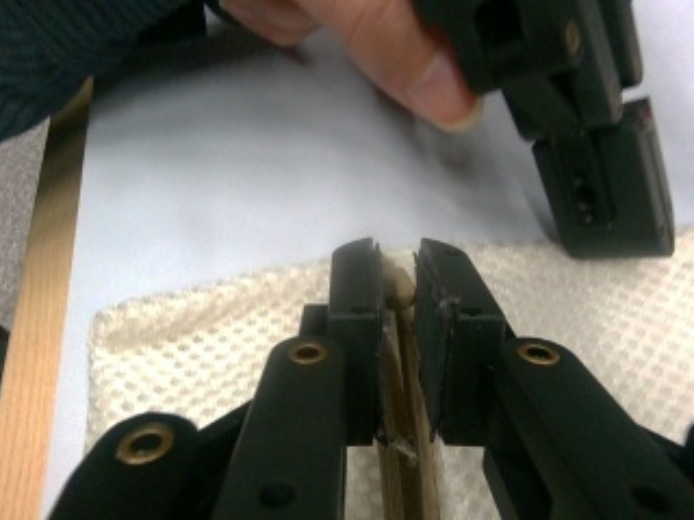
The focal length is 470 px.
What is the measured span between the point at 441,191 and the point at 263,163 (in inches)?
2.28

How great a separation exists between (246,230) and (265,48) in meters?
0.080

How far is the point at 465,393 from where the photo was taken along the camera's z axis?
73 millimetres

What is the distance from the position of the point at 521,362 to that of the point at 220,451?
0.043m

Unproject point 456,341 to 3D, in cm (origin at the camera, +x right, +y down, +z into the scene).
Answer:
(1.6, 1.2, 7.1)

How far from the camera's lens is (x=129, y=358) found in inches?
4.49

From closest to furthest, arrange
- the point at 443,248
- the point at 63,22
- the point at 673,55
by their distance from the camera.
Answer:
the point at 443,248
the point at 63,22
the point at 673,55

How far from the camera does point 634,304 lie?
125 millimetres

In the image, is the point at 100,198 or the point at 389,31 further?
the point at 100,198

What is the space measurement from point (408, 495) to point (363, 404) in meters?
0.024

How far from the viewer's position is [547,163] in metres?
0.109

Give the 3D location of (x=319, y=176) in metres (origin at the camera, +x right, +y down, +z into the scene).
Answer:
(-0.009, -0.027, 0.151)

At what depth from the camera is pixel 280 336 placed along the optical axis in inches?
4.71

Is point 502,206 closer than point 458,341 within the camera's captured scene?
No

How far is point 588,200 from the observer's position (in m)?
0.109

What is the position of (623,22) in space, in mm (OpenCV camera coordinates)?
(59, -51, 100)

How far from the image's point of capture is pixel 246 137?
15.9 centimetres

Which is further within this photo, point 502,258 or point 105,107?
point 105,107

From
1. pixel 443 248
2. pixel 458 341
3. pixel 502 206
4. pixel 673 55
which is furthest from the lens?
pixel 673 55

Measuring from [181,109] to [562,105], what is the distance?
12.6 cm

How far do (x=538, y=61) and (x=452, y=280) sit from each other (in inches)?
1.68

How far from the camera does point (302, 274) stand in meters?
0.124

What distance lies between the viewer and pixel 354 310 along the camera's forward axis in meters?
0.075
